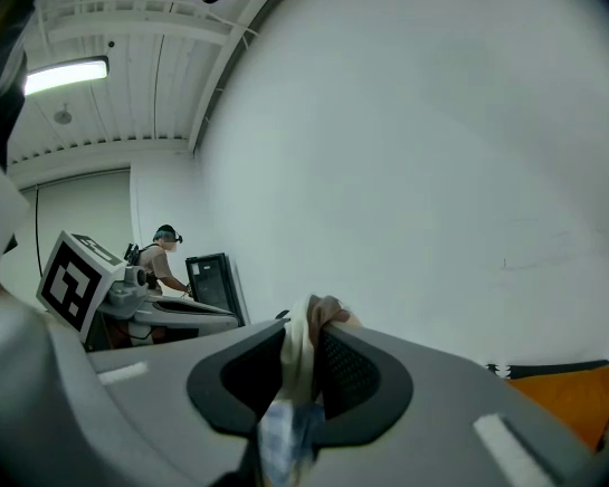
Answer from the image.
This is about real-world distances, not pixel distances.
Operator: Between pixel (256, 256) and pixel (331, 211), what's the distance?
Robot: approx 736 mm
Operator: Please report the distance between the lens and pixel (303, 290).
Robot: The camera is 838 mm from pixel (303, 290).
Operator: How much distance separates the camera from pixel (331, 211)?
Robot: The camera is 631 mm from pixel (331, 211).
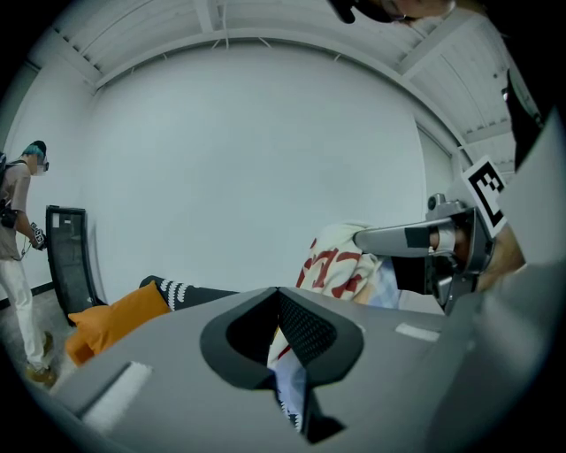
Operator: Between pixel (188, 223) and pixel (217, 287), what's the distance?
Robot: approx 407 mm
Operator: Please report the distance between the lens and pixel (315, 167).
Robot: The camera is 745 mm from pixel (315, 167).
Operator: How much distance separates the camera from pixel (188, 223)?
Robot: The camera is 668 mm from pixel (188, 223).
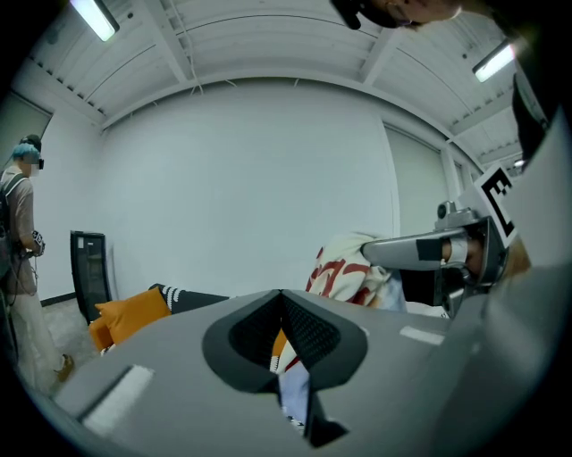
Operator: Between pixel (399, 195) and pixel (343, 166), what's the distance?
Robot: approx 651 mm
Operator: Please report the distance between the lens and pixel (399, 195).
Robot: The camera is 1054 mm from pixel (399, 195).
Operator: How much distance separates the camera from pixel (286, 185)?
Robot: The camera is 978 mm from pixel (286, 185).
